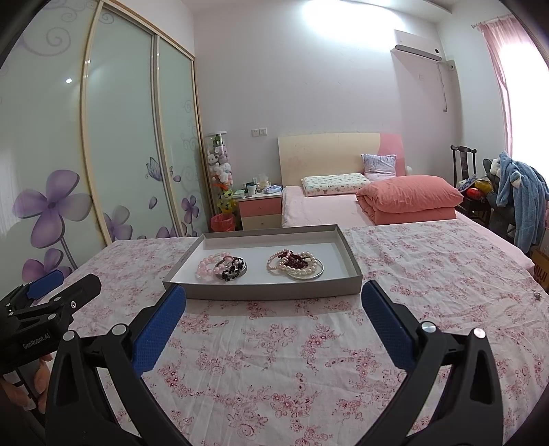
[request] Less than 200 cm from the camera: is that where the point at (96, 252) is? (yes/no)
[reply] yes
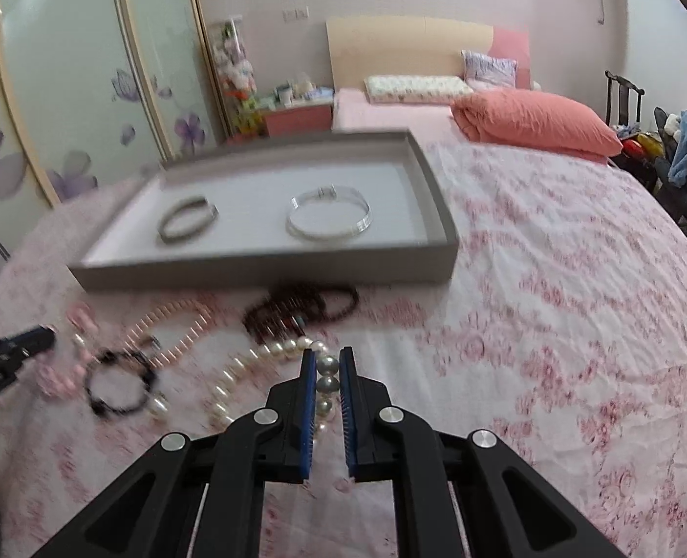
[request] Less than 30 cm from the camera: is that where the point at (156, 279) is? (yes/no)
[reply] yes
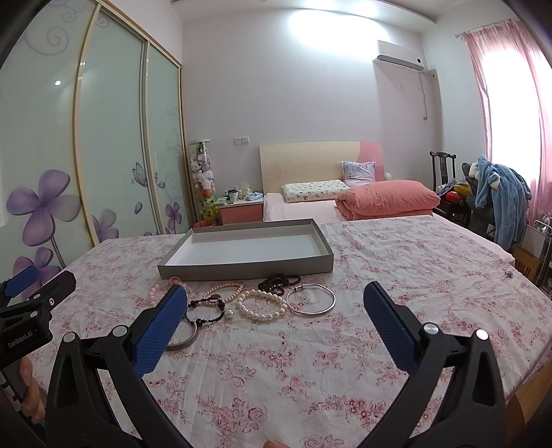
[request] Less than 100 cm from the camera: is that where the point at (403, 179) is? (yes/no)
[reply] no
